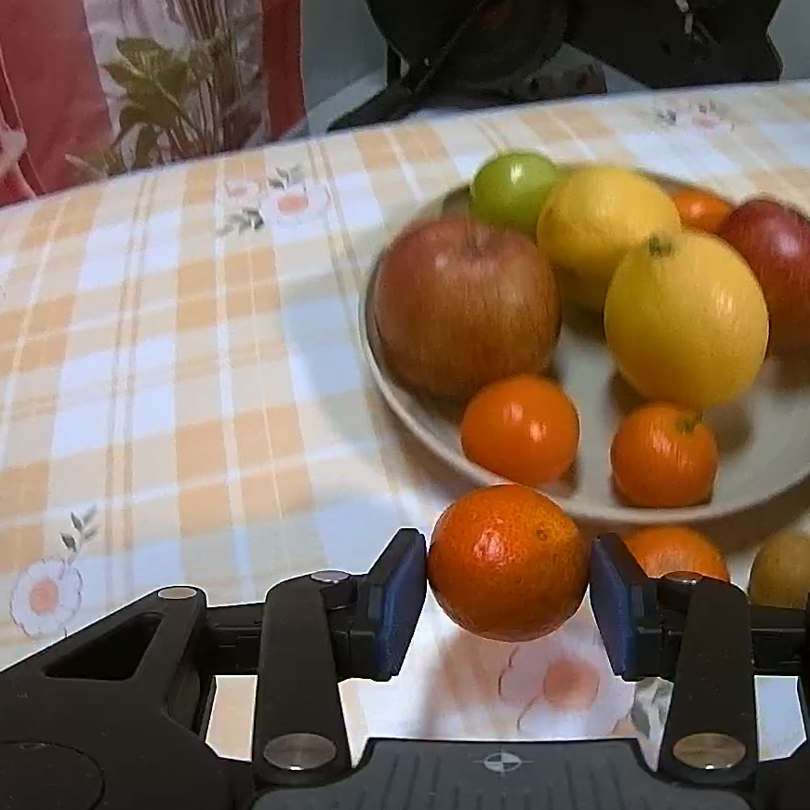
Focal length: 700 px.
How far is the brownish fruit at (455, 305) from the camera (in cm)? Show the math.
Physical span ≈ 6.2 cm
Edge pixels: (377, 330), (553, 276)
Span in the image = sqrt((553 - 377)^2 + (330 - 276)^2) = 184 px
Distance = focal length * physical span / span in the image = 700 * 6.2 / 184 = 23.6 cm
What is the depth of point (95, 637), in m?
0.08
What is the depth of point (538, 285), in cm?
22.8
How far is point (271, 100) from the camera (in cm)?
88.9
